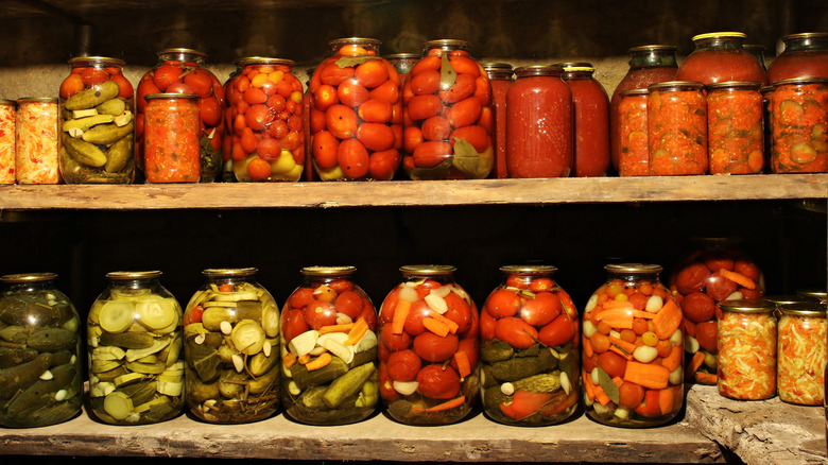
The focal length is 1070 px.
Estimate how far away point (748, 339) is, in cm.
155.0
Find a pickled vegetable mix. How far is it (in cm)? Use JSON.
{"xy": [747, 350], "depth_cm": 155.3}
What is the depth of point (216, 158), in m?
1.691
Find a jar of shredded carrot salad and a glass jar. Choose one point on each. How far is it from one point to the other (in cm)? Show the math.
Jar of shredded carrot salad: pixel (801, 352), depth ≈ 152.3 cm
Glass jar: pixel (633, 350), depth ≈ 155.1 cm
Gap in the image plane ≈ 23.4 cm
Depth gap = 155.1 − 152.3 = 2.8 cm
Total distance = √(gap in the image plane² + depth gap²) = √(23.4² + 2.8²) = 23.6 cm
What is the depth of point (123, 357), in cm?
159.7
